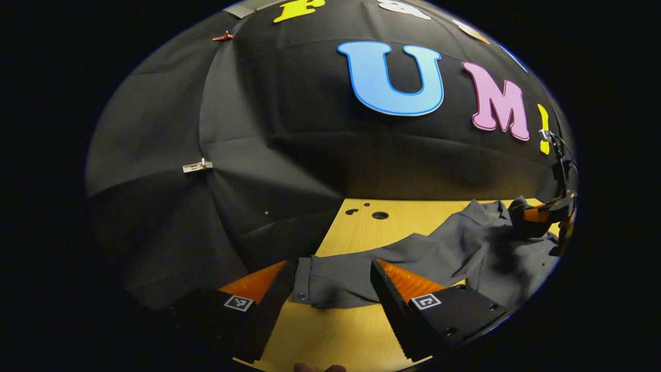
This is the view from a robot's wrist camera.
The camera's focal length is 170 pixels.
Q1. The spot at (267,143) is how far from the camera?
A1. 51.8 centimeters

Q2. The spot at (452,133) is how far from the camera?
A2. 38.3 centimeters

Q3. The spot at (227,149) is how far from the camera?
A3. 45.0 centimeters

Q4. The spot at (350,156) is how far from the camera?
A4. 51.7 centimeters

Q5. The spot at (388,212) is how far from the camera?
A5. 49.4 centimeters

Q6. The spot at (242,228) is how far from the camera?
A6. 49.1 centimeters

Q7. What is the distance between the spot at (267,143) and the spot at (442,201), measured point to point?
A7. 67.8 centimeters

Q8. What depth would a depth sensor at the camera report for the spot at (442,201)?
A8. 52.2 centimeters

